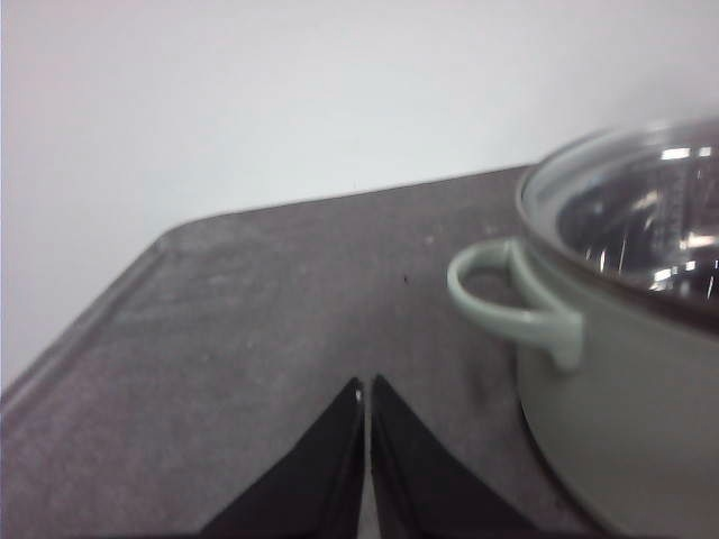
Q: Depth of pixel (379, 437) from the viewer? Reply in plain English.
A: The distance between the lens and pixel (379, 437) is 0.100 meters.
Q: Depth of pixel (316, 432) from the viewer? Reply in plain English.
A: The distance between the lens and pixel (316, 432) is 0.098 meters.
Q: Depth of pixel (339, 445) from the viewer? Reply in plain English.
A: The distance between the lens and pixel (339, 445) is 0.093 meters.
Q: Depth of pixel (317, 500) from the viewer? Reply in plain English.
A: The distance between the lens and pixel (317, 500) is 0.076 meters.
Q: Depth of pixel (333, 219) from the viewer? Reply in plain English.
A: The distance between the lens and pixel (333, 219) is 0.693 meters.
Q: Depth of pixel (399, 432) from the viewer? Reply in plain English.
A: The distance between the lens and pixel (399, 432) is 0.097 meters.
